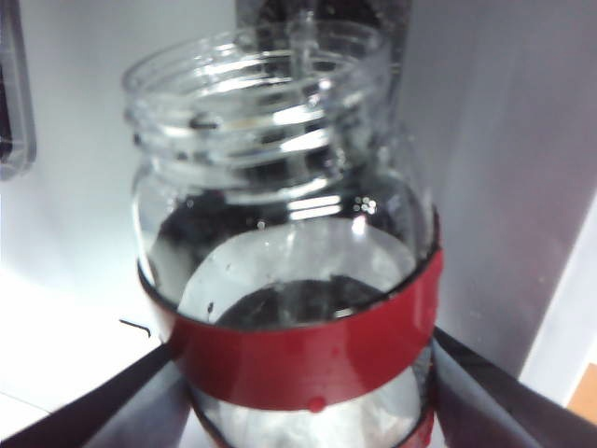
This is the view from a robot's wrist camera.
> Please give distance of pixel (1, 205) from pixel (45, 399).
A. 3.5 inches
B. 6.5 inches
A
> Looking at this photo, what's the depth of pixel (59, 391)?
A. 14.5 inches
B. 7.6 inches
B
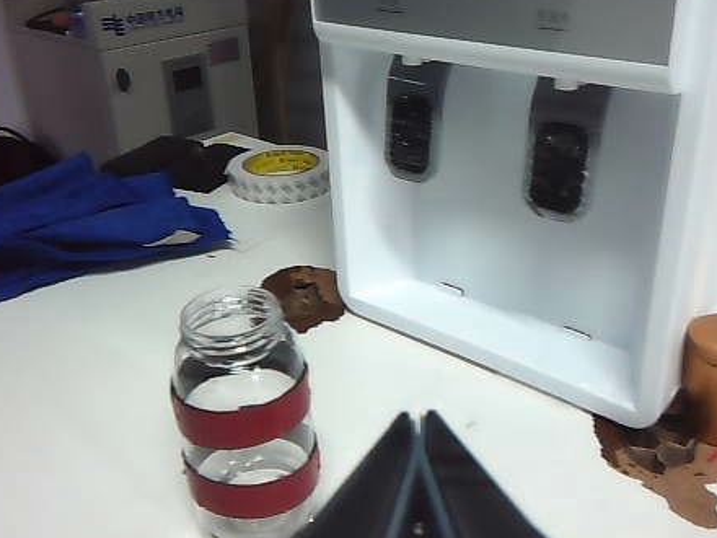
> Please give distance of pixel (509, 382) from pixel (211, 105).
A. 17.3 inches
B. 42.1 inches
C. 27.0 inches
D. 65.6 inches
D
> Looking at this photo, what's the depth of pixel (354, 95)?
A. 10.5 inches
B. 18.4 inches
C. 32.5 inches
B
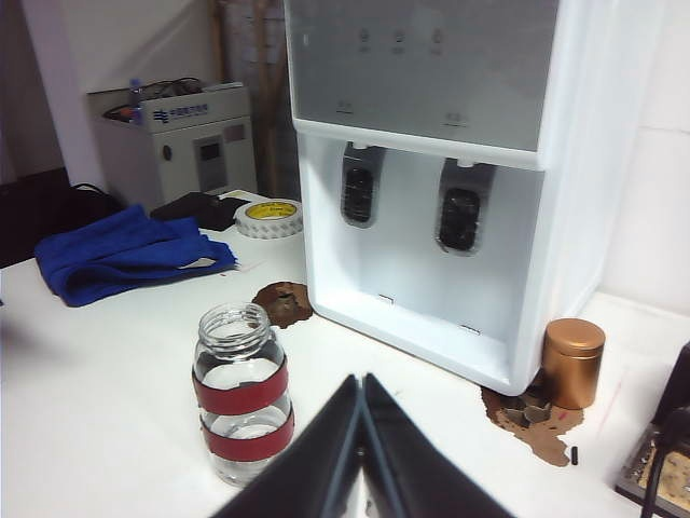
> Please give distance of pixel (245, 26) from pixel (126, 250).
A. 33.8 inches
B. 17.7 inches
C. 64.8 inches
C
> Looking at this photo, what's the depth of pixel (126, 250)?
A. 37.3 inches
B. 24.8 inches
B
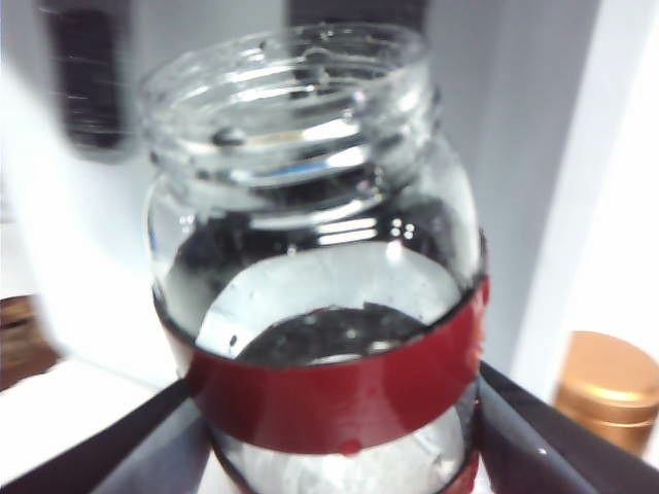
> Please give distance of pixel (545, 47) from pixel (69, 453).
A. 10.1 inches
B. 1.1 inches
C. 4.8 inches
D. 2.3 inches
C
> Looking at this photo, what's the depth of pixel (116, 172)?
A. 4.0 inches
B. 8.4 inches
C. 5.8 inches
B
